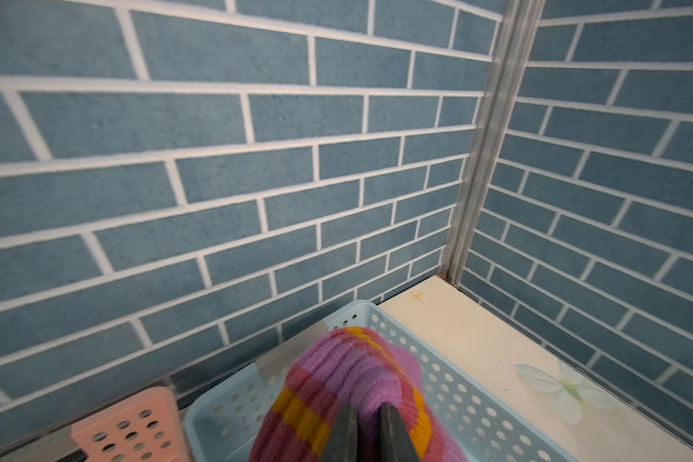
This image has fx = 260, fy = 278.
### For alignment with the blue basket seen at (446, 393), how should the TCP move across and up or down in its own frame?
3.3 in to the right, then 6.2 in down

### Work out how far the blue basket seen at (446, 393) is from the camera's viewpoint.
~10.8 in

